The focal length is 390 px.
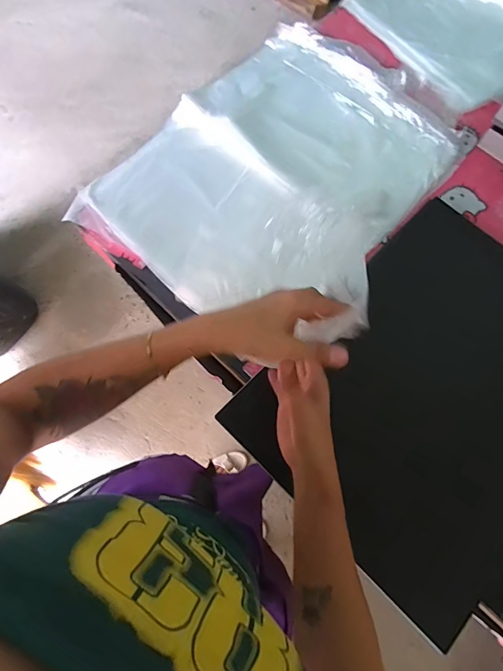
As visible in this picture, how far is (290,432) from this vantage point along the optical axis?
416 mm

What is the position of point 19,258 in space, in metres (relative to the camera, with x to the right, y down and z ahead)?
(-1.088, -0.363, 1.824)

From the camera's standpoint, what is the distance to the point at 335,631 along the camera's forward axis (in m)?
0.357

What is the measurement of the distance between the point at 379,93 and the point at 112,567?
0.875 metres

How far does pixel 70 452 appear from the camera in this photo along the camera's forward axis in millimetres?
1443

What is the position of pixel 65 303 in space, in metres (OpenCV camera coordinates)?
(-0.767, -0.131, 1.604)

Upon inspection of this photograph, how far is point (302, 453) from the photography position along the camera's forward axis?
415 mm

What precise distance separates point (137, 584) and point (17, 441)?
0.210 metres

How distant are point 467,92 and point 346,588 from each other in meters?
0.896

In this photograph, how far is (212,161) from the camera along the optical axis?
68.2 cm

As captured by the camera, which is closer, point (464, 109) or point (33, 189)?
point (464, 109)

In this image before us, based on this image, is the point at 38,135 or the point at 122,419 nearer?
the point at 122,419

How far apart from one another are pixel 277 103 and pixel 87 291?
1148 millimetres

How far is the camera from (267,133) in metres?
0.717

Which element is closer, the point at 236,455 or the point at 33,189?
the point at 236,455

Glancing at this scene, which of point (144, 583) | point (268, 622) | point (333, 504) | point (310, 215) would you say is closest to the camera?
point (144, 583)

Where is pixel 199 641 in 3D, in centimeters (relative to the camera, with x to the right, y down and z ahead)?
(-2.9, 17.2, 21.8)

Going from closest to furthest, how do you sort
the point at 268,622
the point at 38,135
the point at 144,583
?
the point at 144,583 → the point at 268,622 → the point at 38,135

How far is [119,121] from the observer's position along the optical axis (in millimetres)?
2155

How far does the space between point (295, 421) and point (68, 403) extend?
22.7 centimetres

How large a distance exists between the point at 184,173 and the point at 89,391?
0.455m

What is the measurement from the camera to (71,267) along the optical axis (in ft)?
5.298

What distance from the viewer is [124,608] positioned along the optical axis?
20.6cm
